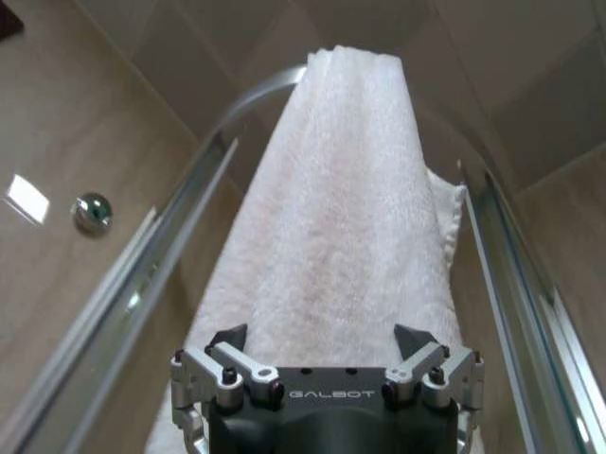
Give a pixel on the white hanging terry towel, and its distance along the optical axis in cm. [332, 236], 25.2 cm
Could you estimate how far pixel [33, 375] is from the camera? Tell me briefly. About 66.3 cm.
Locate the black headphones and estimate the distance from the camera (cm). The camera can't see the black headphones from here.
If I'm looking through this camera, how far away is pixel [574, 82]? Tell me briefly. Somewhere near 89.6 cm.
